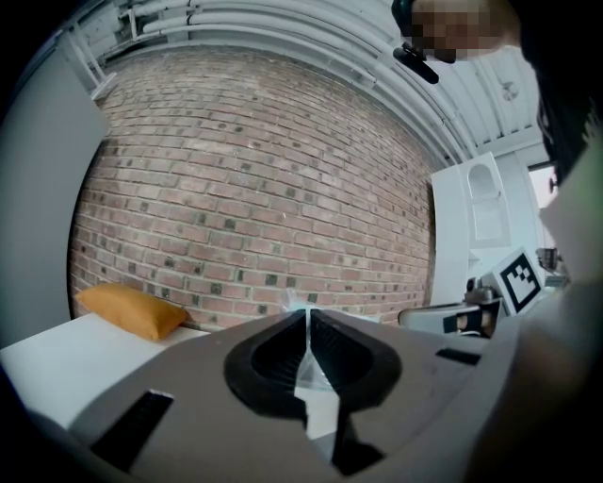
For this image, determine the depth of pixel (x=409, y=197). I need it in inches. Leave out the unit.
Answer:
34.0
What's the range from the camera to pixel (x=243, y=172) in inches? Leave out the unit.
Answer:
19.9
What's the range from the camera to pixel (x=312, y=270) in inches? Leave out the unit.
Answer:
22.7
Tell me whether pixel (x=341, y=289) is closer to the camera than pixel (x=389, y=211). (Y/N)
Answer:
Y
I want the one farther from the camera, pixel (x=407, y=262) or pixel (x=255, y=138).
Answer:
pixel (x=407, y=262)
